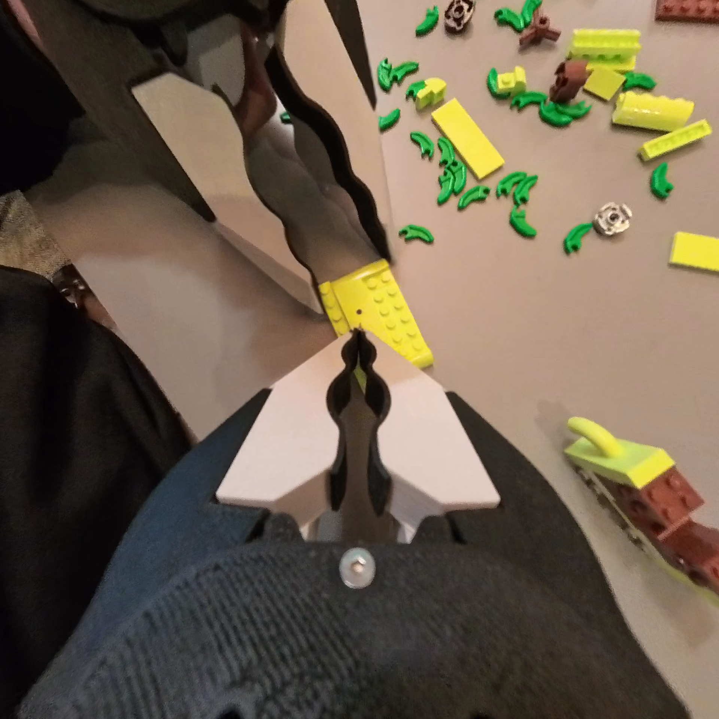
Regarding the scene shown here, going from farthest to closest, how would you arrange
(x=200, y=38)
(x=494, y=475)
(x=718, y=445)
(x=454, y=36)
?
(x=454, y=36) → (x=718, y=445) → (x=200, y=38) → (x=494, y=475)

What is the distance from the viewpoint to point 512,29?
0.175 m

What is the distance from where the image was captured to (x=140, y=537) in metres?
0.057

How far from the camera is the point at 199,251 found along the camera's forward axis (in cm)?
18.0

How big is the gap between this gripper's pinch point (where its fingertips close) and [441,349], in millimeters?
46

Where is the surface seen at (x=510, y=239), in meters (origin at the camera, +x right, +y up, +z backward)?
(0.082, 0.065, -0.164)

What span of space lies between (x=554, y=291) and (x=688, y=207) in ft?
0.265

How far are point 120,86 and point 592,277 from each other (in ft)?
0.687

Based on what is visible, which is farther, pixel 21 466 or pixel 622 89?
pixel 622 89

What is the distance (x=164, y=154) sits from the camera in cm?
10.1

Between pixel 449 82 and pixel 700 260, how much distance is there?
165 mm

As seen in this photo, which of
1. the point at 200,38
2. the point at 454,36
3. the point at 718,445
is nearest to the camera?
the point at 200,38

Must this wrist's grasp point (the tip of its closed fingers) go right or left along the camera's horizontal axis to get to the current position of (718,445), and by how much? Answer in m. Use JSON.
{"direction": "right", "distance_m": 0.173}

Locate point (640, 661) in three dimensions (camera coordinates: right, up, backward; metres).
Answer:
(0.041, -0.044, -0.044)

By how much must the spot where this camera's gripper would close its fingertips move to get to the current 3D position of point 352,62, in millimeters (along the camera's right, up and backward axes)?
(-3, 100, 37)

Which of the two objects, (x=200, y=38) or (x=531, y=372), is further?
(x=531, y=372)

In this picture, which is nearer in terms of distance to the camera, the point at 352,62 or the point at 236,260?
the point at 352,62

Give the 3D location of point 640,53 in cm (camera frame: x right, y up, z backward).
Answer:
(15.5, 16.9, -16.7)

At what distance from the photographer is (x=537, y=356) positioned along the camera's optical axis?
0.516 feet

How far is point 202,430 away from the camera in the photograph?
16.9 centimetres

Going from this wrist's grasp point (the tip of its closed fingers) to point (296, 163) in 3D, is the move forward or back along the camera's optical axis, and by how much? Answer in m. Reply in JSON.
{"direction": "forward", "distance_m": 0.027}

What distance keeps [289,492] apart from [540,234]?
178 mm

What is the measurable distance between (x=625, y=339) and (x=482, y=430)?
0.129m

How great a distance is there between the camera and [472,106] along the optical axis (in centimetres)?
17.3

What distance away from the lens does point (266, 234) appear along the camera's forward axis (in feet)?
0.407

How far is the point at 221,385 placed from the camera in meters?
0.170

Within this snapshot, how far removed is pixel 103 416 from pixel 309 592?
0.162 meters
